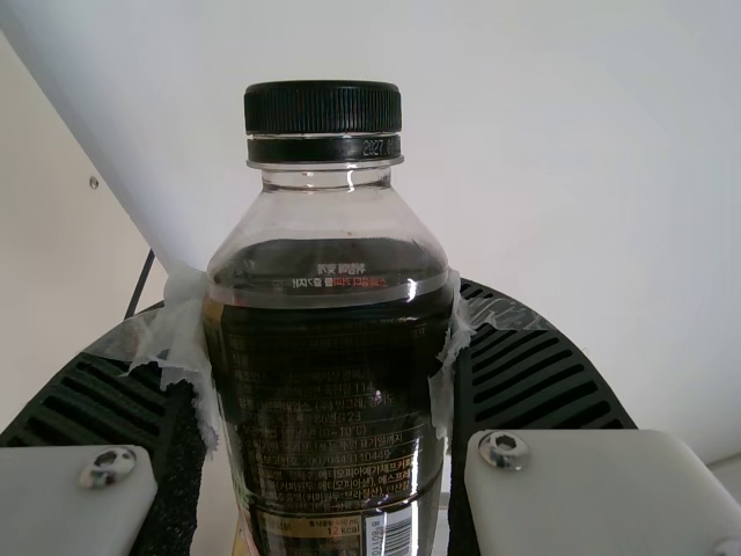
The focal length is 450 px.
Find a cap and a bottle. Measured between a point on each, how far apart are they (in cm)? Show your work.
Cap: at (305, 112), depth ≈ 9.3 cm
Bottle: at (328, 304), depth ≈ 8.9 cm
Difference in the image plane ≈ 3.9 cm
Depth difference = 9.3 - 8.9 = 0.4 cm
Straight-line distance = √(difference in the image plane² + depth difference²) = √(3.9² + 0.4²) = 3.9 cm
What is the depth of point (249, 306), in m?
0.091
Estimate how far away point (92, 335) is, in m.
0.589
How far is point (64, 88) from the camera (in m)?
0.534
